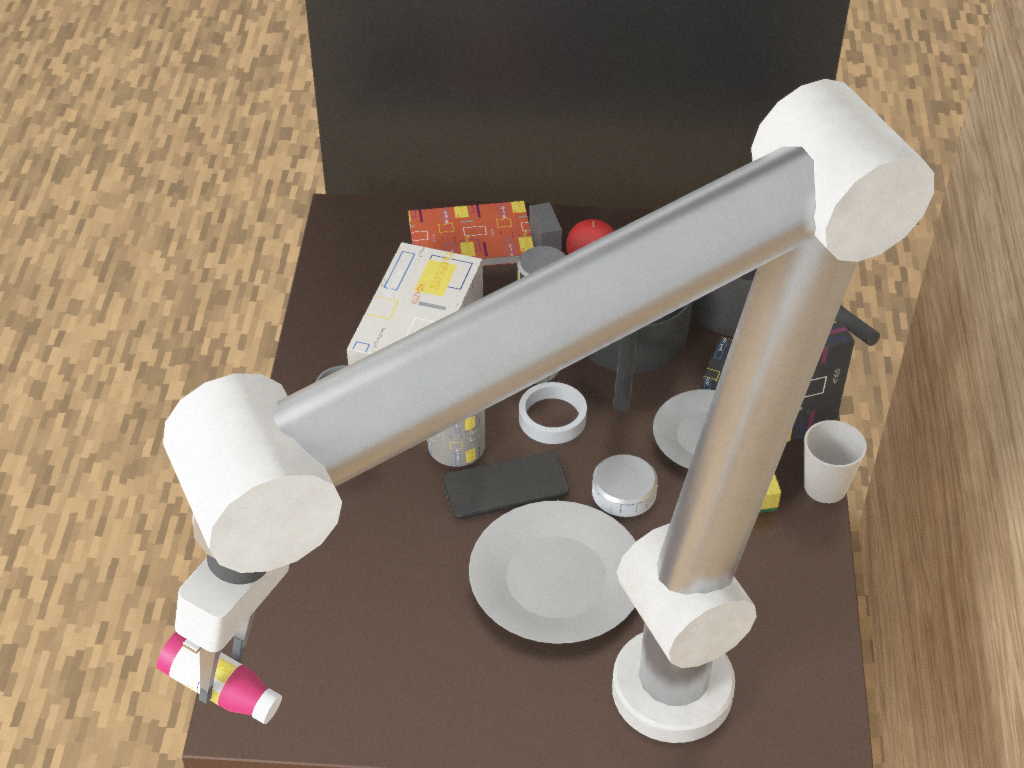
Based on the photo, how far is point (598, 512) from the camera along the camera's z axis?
2091 millimetres

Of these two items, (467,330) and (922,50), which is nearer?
(467,330)

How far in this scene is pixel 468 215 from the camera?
2.493 metres

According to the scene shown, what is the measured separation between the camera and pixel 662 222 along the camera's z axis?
1.340m

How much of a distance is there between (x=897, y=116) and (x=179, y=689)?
2.226 metres

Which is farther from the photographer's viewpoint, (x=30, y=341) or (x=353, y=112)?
(x=30, y=341)

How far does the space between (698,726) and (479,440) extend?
50.1 centimetres

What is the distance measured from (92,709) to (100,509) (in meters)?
0.445

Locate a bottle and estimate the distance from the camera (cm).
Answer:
(226, 684), 148.2 cm

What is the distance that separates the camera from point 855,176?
52.19 inches

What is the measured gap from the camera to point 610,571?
2.043 metres

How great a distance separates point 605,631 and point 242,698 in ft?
1.981

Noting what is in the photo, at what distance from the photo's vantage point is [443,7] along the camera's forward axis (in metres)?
2.452

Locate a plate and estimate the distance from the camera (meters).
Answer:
(552, 571), 2.045 meters

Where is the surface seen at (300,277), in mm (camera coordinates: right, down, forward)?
(-318, -160, 2421)

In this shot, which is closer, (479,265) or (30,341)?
(479,265)

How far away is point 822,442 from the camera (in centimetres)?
212.8

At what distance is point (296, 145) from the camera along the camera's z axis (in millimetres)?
3844

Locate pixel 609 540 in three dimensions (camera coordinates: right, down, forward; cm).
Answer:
(12.5, 20.1, 206.9)
